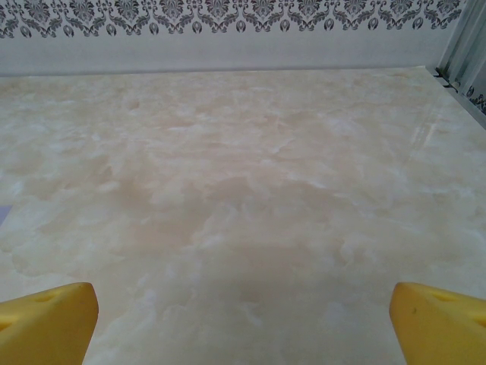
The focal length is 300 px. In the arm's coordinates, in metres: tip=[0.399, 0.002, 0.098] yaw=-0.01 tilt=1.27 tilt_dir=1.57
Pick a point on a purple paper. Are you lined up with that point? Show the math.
Purple paper: at (4, 208)
Where the gripper would land if lowered vertically: below the picture
Gap right in the picture ≈ -0.196 m
Gap up in the picture ≈ 0.117 m
Picture right, in the arm's axes = (cos(yaw), sin(yaw)) = (cos(-0.01), sin(-0.01)) = (1.000, -0.010)
Picture up, in the arm's axes = (-sin(yaw), cos(yaw)) = (0.010, 1.000)
Move = gap right × picture right + gap up × picture up = -0.196 × (1.000, -0.010) + 0.117 × (0.010, 1.000) = (-0.195, 0.119) m
New position = tip + move = (0.399, 0.002) + (-0.195, 0.119) = (0.204, 0.121) m
Length of the move = √((-0.195)² + 0.119²) = 0.228 m
Lined up (within 0.02 m)? 0.228 ≥ 0.02, so no
